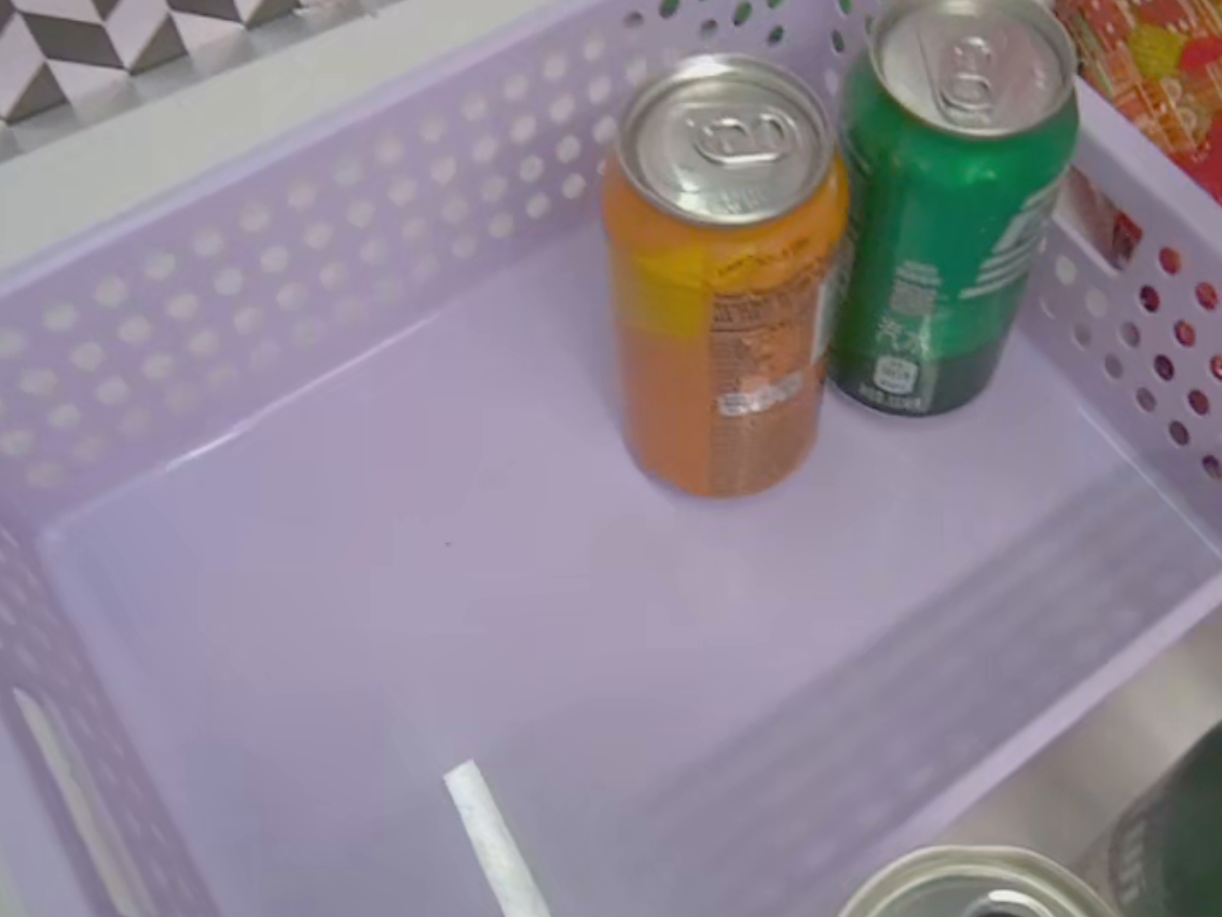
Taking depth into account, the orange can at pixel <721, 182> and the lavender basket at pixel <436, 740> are 6.8 in apart.
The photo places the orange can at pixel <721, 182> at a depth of 11.5 in.
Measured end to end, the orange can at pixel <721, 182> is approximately 4.8 in.
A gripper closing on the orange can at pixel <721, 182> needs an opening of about 2.4 in.
